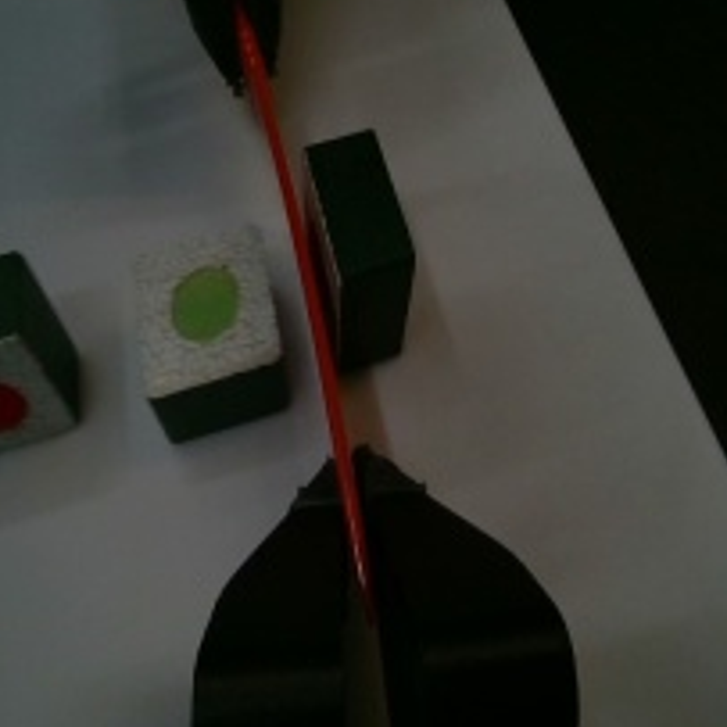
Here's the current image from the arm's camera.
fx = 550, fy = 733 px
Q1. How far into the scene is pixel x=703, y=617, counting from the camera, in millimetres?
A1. 140 millimetres

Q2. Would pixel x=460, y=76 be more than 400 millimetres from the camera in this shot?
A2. no

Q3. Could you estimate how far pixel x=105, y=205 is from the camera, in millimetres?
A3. 182 millimetres

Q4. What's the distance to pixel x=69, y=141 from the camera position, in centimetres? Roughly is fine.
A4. 19 centimetres

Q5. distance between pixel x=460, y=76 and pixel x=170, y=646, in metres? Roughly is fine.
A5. 0.17 metres

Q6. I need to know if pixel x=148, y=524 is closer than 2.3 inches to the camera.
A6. no

